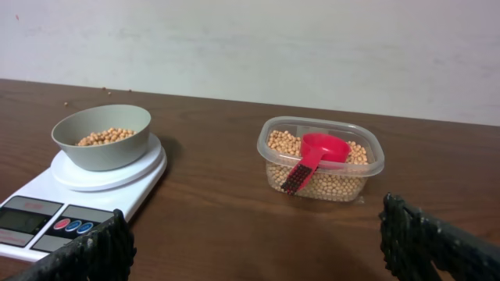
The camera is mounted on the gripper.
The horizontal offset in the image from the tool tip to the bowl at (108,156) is seven inches left.
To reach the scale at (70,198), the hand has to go left.
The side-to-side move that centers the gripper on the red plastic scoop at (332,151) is four inches right.
